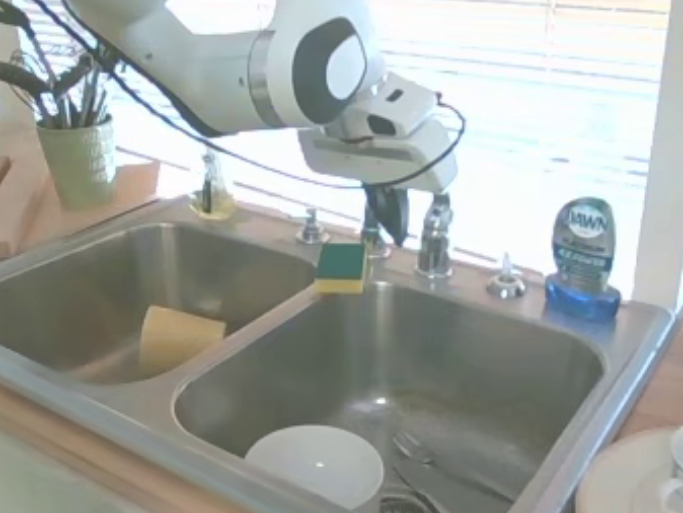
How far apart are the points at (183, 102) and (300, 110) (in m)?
0.120
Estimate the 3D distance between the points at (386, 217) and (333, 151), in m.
0.100
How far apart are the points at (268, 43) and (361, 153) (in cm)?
20.0
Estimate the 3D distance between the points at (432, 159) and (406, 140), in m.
0.033
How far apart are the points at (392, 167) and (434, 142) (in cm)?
6.2
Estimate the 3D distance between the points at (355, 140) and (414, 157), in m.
0.071
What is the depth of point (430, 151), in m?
0.795
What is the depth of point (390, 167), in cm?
84.3
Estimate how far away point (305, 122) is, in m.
0.712
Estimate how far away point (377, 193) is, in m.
0.901
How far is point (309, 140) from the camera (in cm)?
90.7
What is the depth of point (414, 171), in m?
0.821
